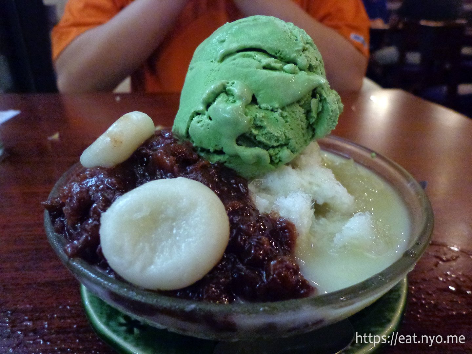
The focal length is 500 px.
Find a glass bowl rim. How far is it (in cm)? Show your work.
Pixel: (259, 307)
Opposite edges: (72, 271), (426, 245)
Size in pixels = √((426 - 72)² + (271 - 245)²) = 355 px
True size ≈ 10.7 cm
Depth = focal length · true size / size in pixels = 500 · 10.7 / 355 = 15.1 cm
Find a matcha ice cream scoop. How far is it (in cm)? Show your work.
Pixel: (256, 95)
Opposite edges: (195, 146), (315, 46)
Size in pixels = √((315 - 195)² + (146 - 46)²) = 156 px
True size ≈ 6.3 cm
Depth = focal length · true size / size in pixels = 500 · 6.3 / 156 = 20.2 cm
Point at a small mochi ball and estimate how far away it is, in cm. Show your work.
Pixel: (165, 233)
Opposite edges: (102, 248), (228, 218)
Size in pixels = √((228 - 102)² + (248 - 218)²) = 130 px
True size ≈ 4.0 cm
Depth = focal length · true size / size in pixels = 500 · 4.0 / 130 = 15.4 cm
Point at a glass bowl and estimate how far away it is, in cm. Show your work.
Pixel: (262, 311)
Opposite edges: (112, 305), (429, 238)
Size in pixels = √((429 - 112)² + (305 - 238)²) = 324 px
True size ≈ 9.7 cm
Depth = focal length · true size / size in pixels = 500 · 9.7 / 324 = 15.0 cm
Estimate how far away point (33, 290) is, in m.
0.19
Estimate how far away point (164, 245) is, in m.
0.16
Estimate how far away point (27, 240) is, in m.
0.22
